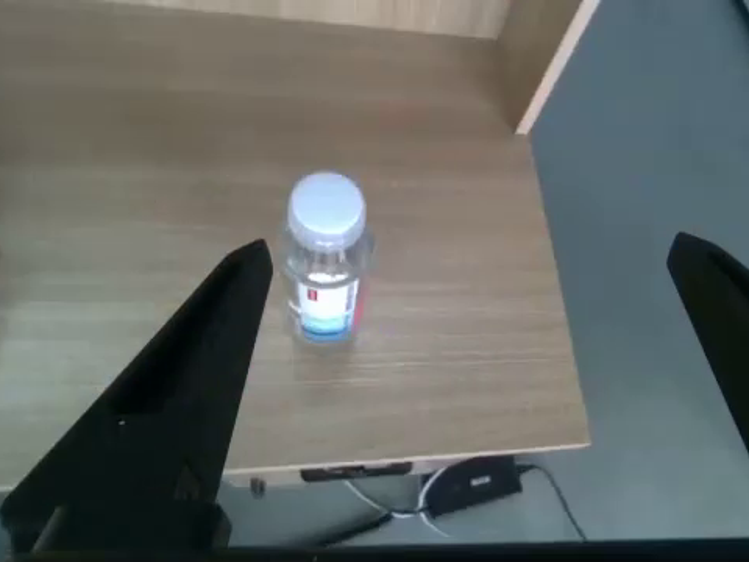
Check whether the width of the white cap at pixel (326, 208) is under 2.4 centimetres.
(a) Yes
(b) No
(b) No
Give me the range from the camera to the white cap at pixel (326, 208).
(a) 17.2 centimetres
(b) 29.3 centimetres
(b) 29.3 centimetres
